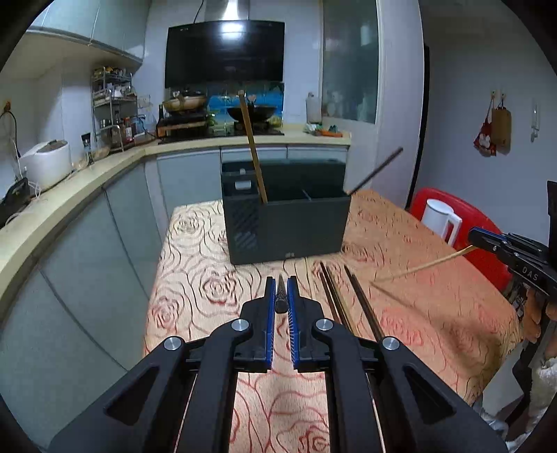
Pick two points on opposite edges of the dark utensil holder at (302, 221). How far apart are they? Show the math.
True size ~ 16.8 cm
Edges: (283, 161), (291, 257)
Apparent size = sqrt((291 - 283)**2 + (257 - 161)**2) = 96 px
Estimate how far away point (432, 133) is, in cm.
167.3
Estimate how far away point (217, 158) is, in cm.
108.0
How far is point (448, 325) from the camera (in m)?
0.24
